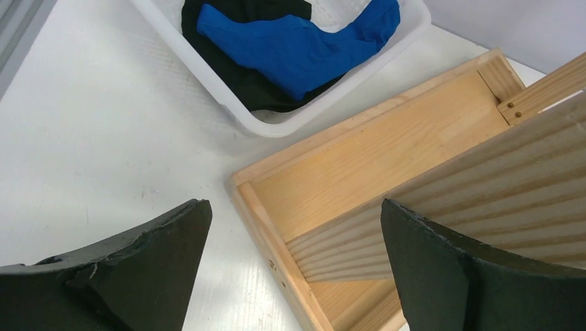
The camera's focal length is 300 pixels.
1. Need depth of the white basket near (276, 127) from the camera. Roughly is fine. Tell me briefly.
The range from the camera to the white basket near (276, 127) is 30 centimeters.
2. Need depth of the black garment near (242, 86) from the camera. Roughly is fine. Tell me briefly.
The range from the camera to the black garment near (242, 86) is 38 centimeters.
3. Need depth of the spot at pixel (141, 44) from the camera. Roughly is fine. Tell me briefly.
The range from the camera to the spot at pixel (141, 44) is 39 centimeters.
